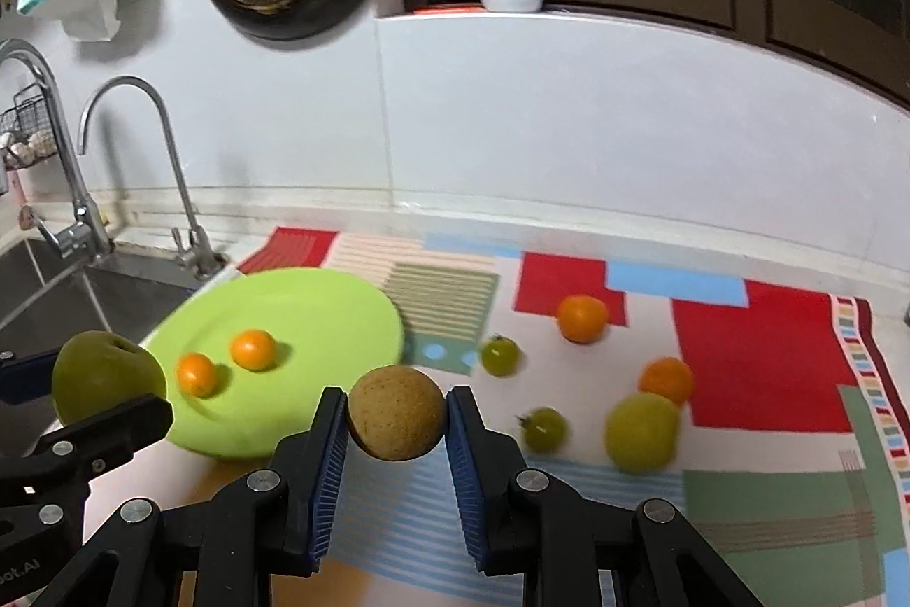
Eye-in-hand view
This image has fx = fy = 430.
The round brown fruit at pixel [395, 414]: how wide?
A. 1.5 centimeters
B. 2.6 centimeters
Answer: B
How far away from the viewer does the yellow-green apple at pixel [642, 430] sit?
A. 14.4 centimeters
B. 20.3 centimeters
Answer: B
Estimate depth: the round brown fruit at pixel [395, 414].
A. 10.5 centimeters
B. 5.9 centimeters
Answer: A
